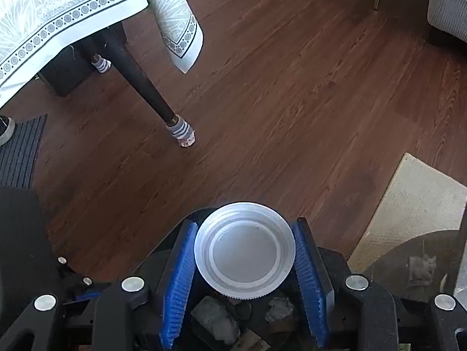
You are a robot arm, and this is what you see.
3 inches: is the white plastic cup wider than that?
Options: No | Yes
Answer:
No
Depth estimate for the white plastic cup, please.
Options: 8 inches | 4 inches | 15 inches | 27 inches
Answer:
4 inches
